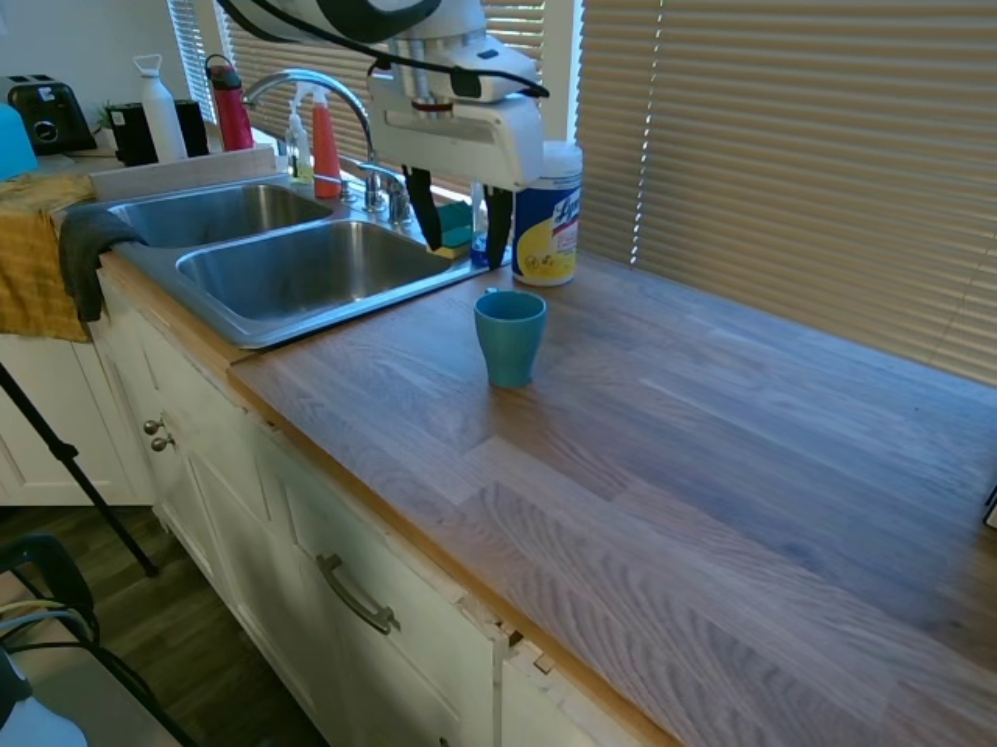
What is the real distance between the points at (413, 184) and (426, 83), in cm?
13.6
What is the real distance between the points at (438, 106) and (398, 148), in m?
0.09
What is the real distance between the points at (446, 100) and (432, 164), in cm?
7.2
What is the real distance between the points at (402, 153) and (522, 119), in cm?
15.5
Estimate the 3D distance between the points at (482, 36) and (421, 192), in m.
0.17
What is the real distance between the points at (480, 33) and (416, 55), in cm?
5.7
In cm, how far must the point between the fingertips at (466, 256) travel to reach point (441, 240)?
4.1
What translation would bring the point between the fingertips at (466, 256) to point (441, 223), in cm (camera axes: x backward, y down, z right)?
-1.1, -3.8, -2.8
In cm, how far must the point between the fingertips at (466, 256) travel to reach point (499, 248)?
5.6
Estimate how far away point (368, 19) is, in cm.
42.5
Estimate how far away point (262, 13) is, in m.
0.46
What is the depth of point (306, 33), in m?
0.46
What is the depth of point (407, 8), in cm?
43.5
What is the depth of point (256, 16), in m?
0.47
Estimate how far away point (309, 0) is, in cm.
41.6
